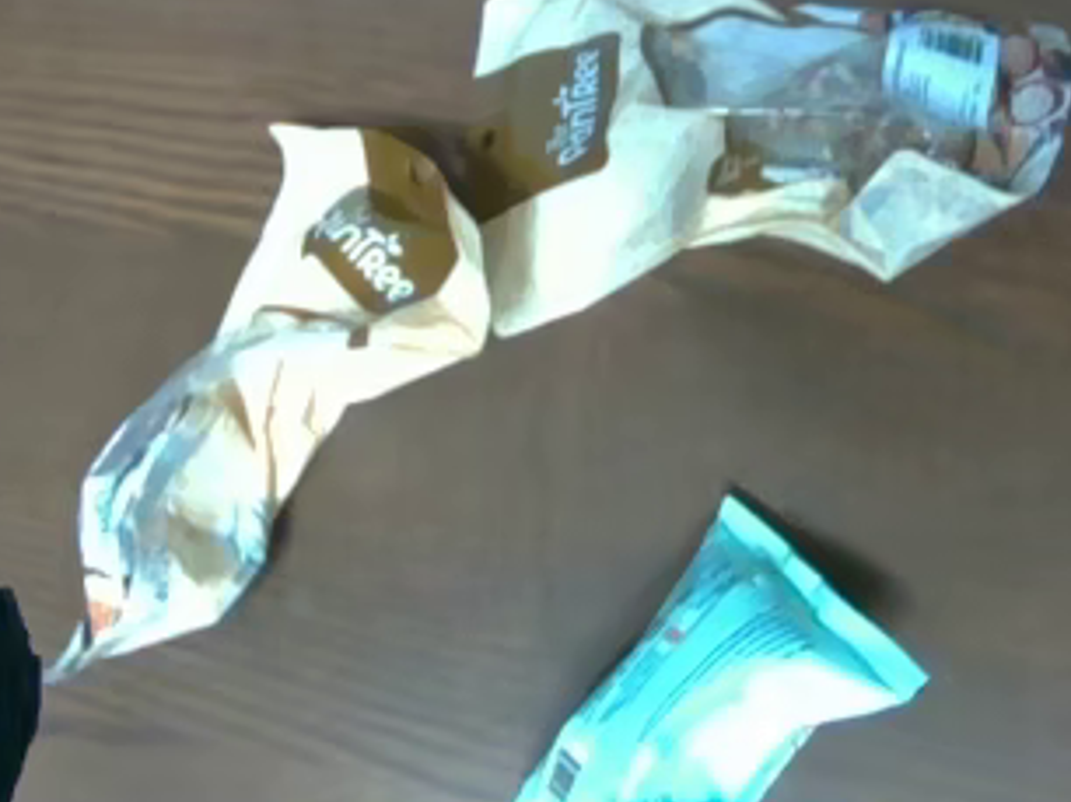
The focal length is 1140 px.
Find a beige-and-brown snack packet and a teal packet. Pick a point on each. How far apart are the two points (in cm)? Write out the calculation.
Beige-and-brown snack packet: at (362, 302), depth ≈ 39.2 cm
Teal packet: at (757, 660), depth ≈ 33.9 cm
Gap across the image ≈ 16.4 cm
Depth gap = 39.2 - 33.9 = 5.3 cm
Total distance = sqrt(gap across the image^2 + depth gap^2) = sqrt(16.4^2 + 5.3^2) = 17.2 cm
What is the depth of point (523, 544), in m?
0.40
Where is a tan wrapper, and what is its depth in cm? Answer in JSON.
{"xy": [610, 176], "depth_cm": 39.0}
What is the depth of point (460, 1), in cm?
48.0
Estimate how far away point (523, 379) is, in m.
0.42
